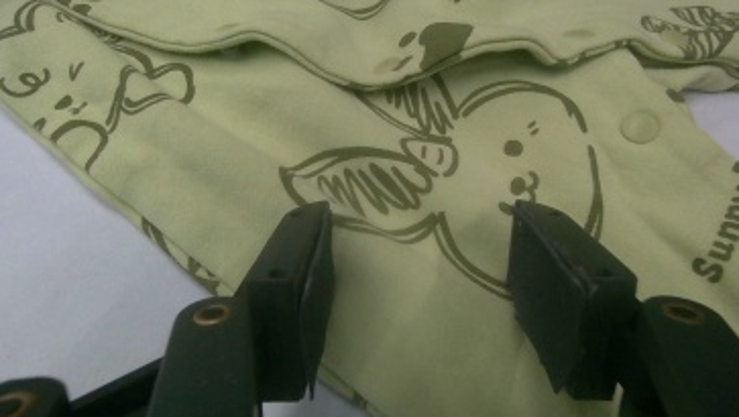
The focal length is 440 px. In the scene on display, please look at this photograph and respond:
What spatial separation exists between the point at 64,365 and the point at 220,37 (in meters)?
0.102

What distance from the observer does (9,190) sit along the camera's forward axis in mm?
127

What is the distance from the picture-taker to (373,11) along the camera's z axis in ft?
0.537

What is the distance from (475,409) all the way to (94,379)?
0.084 meters

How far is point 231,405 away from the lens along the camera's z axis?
49 millimetres

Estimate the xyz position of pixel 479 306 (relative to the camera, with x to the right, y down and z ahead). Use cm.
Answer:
(2.6, 2.3, 10.2)

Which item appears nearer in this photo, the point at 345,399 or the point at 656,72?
the point at 345,399

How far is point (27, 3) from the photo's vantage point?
0.502 feet

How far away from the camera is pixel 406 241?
0.367 feet

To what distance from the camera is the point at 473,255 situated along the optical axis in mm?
107

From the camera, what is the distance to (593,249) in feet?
0.243

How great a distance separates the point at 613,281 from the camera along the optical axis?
64 mm

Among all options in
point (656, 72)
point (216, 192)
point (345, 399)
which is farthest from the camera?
point (656, 72)

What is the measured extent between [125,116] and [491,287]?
11.2 cm

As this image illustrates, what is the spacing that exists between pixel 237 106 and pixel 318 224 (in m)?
0.067

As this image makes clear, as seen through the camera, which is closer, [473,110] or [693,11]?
[473,110]

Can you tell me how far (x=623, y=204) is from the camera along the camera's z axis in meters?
0.114

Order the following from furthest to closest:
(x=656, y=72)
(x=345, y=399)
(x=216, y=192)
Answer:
1. (x=656, y=72)
2. (x=216, y=192)
3. (x=345, y=399)

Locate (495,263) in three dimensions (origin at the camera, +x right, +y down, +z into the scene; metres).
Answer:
(0.031, 0.013, 0.106)

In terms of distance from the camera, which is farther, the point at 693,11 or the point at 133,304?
the point at 693,11

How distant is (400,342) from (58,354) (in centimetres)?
7.9

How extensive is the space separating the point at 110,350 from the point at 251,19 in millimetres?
106

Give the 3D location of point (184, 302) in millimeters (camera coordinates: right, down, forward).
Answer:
(-45, 23, 109)
